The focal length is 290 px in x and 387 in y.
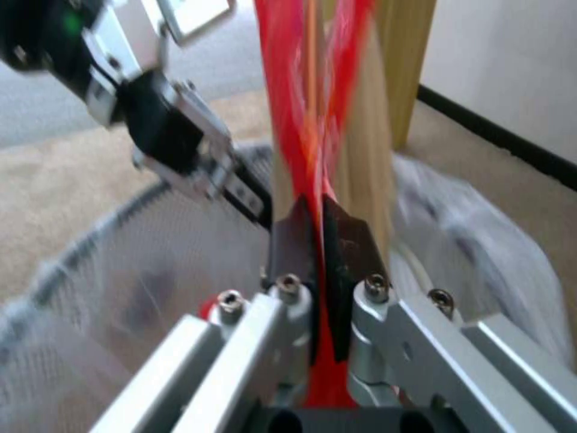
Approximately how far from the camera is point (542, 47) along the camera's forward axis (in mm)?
898

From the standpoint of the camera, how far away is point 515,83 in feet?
3.230

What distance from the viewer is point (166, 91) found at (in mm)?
166

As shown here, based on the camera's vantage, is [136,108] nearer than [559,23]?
Yes

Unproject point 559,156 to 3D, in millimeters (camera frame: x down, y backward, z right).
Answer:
(-144, -921, 858)

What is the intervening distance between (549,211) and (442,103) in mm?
532

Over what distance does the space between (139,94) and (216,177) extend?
5.8 centimetres

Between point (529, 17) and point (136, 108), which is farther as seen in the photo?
point (529, 17)

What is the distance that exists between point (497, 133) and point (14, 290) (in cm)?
151.7

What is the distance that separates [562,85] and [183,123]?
116.1cm

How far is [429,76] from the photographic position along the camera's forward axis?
1257 millimetres

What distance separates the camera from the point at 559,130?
2.969 feet

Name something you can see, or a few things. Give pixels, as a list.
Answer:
- red wrapper (300, 89)

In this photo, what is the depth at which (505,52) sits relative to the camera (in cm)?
99.2

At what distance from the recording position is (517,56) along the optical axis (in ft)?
3.155

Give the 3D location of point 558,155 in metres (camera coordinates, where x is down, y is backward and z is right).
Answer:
(-0.147, -0.923, 0.857)

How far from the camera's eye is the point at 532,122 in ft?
3.161
